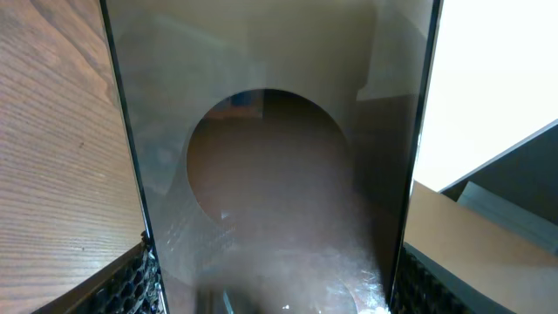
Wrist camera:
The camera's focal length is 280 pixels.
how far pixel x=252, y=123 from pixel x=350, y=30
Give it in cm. 3.0
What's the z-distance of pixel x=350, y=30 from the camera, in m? 0.061
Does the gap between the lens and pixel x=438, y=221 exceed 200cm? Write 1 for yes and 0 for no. 0
